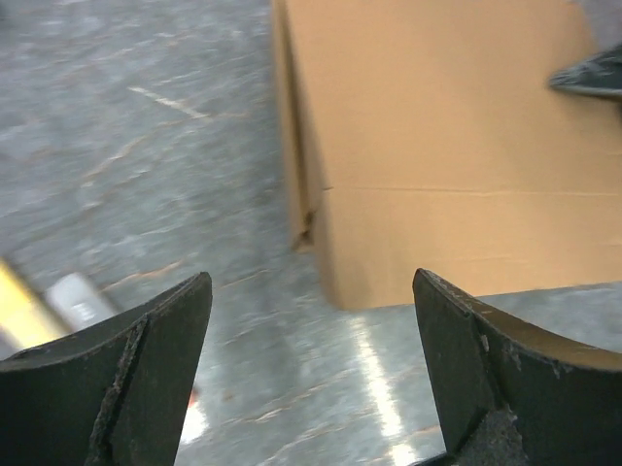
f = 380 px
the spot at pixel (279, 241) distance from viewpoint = 29 cm
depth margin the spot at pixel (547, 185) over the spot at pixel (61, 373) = 18 cm
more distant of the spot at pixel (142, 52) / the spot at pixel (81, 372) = The spot at pixel (142, 52)
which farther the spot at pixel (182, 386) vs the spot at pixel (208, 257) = The spot at pixel (208, 257)
